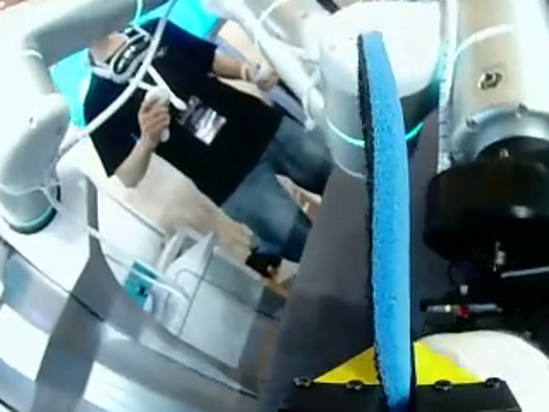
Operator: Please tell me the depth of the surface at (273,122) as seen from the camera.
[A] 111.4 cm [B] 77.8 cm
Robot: A
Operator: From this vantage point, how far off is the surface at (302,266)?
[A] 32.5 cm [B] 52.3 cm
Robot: B
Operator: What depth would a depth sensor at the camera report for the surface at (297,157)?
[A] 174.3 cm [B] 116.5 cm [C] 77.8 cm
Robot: B
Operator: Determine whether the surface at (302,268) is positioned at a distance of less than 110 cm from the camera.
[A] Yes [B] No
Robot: A
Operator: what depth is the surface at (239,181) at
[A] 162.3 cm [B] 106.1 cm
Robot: B
